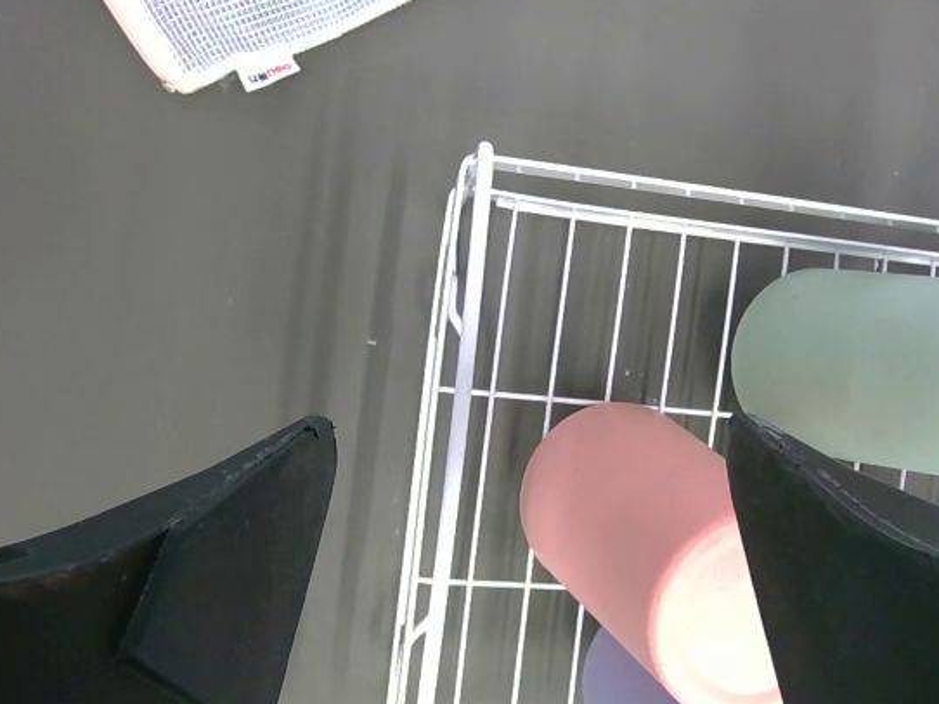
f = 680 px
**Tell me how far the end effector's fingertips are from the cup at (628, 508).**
3.0 in

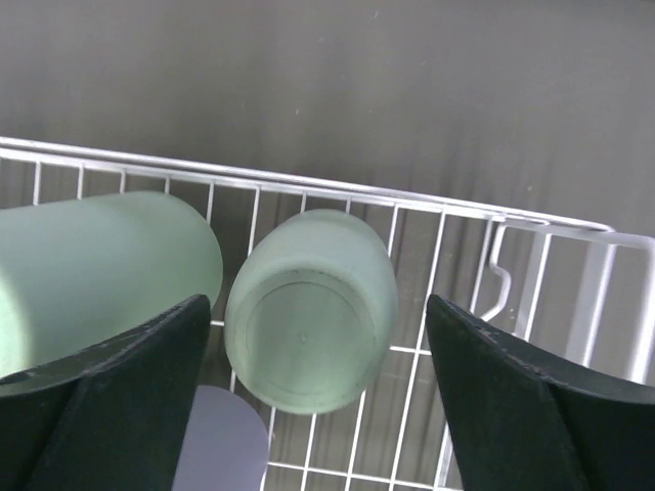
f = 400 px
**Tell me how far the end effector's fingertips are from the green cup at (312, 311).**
0.9 in

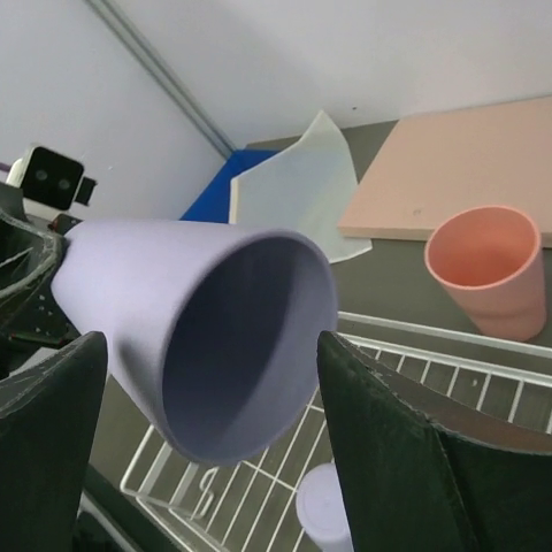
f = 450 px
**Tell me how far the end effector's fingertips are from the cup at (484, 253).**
14.9 in

